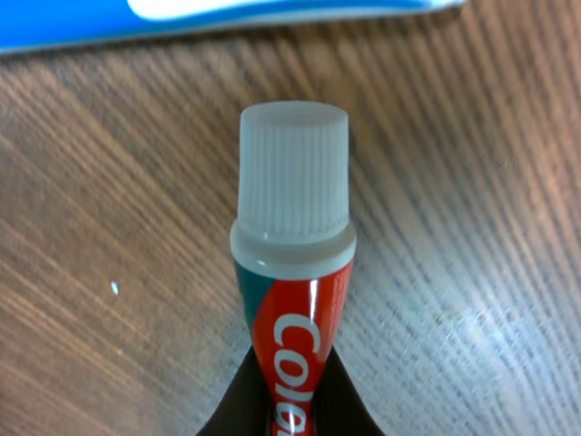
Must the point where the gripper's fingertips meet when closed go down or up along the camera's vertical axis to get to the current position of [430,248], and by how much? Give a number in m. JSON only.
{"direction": "up", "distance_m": 0.027}

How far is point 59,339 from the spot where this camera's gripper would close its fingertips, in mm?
58

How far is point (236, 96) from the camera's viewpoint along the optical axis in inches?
2.80

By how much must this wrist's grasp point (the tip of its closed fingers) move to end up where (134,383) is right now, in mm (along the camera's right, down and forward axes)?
(-42, 10, 10)

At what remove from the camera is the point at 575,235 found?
0.276 ft

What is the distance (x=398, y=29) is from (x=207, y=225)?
0.170 ft

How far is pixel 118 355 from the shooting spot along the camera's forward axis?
0.100 meters

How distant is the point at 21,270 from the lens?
0.088 m

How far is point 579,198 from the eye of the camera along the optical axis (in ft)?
0.263

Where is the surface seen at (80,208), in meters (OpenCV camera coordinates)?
(-0.043, -0.002, 0.081)

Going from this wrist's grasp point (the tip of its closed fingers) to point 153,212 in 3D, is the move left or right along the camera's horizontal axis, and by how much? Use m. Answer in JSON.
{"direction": "left", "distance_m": 0.029}

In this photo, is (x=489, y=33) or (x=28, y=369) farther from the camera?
(x=28, y=369)

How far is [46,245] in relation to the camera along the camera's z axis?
0.280ft

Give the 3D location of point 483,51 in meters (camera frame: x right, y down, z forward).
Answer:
(0.034, -0.029, 0.068)

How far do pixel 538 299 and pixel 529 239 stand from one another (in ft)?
0.059

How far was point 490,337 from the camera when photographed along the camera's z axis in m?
0.097

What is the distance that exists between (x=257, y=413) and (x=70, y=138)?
60 millimetres

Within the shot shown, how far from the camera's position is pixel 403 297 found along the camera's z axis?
0.092 m

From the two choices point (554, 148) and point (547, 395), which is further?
point (547, 395)

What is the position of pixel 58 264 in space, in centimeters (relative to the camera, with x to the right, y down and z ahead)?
(-5.2, 1.0, 8.8)

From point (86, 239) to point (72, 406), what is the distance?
5.6 centimetres

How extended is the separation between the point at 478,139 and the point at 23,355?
11.9cm

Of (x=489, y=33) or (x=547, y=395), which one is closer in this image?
(x=489, y=33)

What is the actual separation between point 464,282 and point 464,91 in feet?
0.142

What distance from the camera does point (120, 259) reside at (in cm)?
8.7
